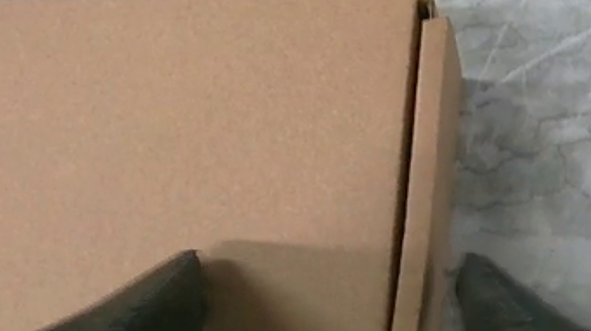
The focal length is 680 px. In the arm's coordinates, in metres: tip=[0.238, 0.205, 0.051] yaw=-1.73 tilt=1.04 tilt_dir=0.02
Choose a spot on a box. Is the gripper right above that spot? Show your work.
Box: pixel (4, 156)
Spot straight below the gripper: (330, 271)
Gap right in the image: about -0.082 m
Gap up in the image: about 0.027 m
Image right, in the arm's axes = (cos(yaw), sin(yaw)) = (cos(-1.73), sin(-1.73)) = (-0.159, -0.987)
Image up, in the arm's axes = (-sin(yaw), cos(yaw)) = (0.987, -0.159)
Move = gap right * image right + gap up * image up = -0.082 * (-0.159, -0.987) + 0.027 * (0.987, -0.159) = (0.040, 0.077) m
New position = tip + move = (0.238, 0.205) + (0.040, 0.077) = (0.278, 0.282) m
Length of the move = sqrt(0.040^2 + 0.077^2) = 0.087 m
Lined up (within 0.02 m)? 0.087 >= 0.02, so no
